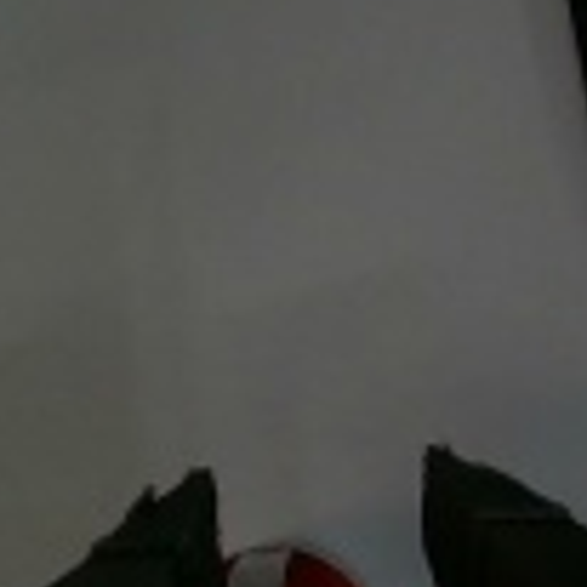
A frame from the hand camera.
Quick check: how far is the point at 116,378 from the point at 19,396, in mm? Tell me briefly. -> Looks like 28 millimeters.
From where this photo was taken, how far away is the point at 350,48, in mm? Tell me briefly. -> Looks like 250 millimeters.
Distance of the point at 190,230 from the lens, in mm? Tell me briefly. -> I'd estimate 247 millimeters.
